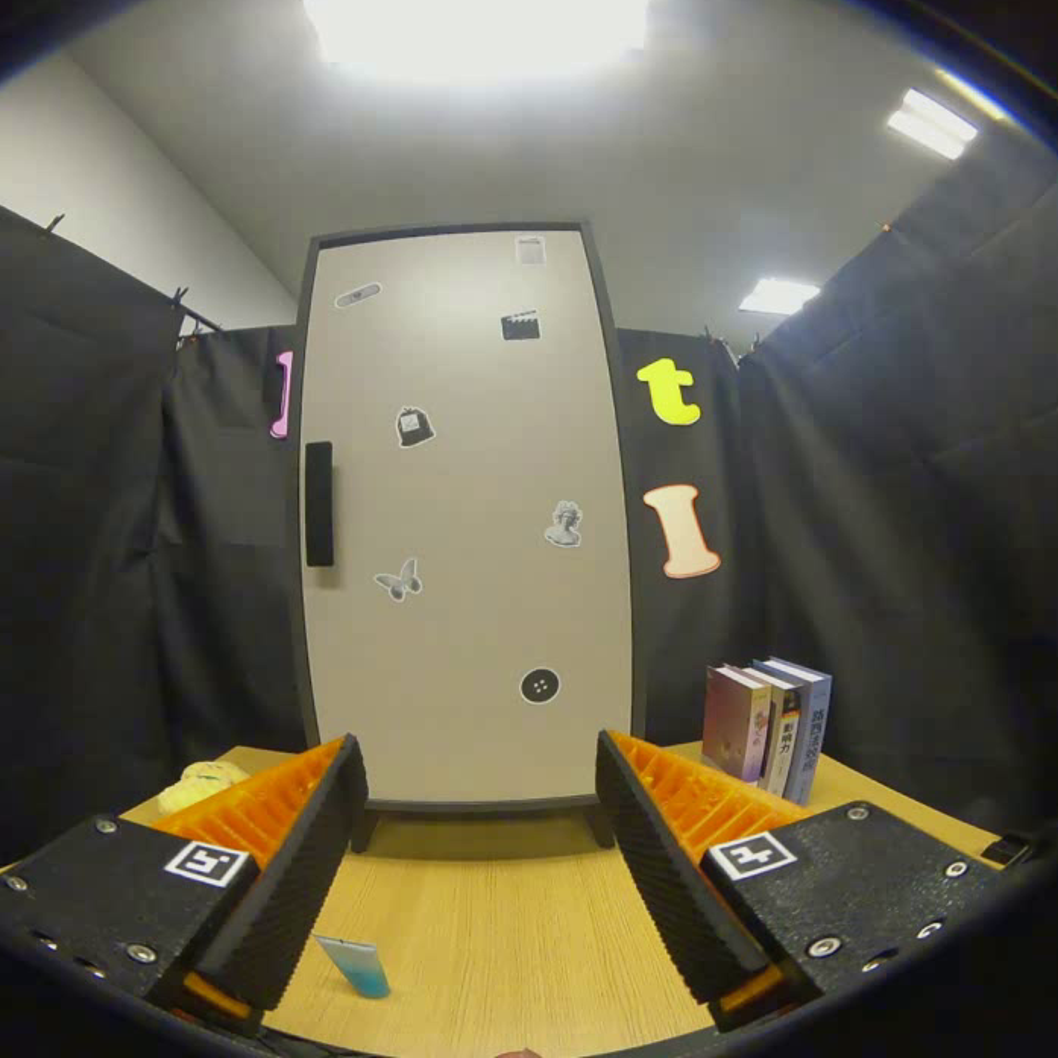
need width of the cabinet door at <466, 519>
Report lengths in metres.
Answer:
about 0.333 metres
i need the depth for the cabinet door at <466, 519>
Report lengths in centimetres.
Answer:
about 50.2 centimetres
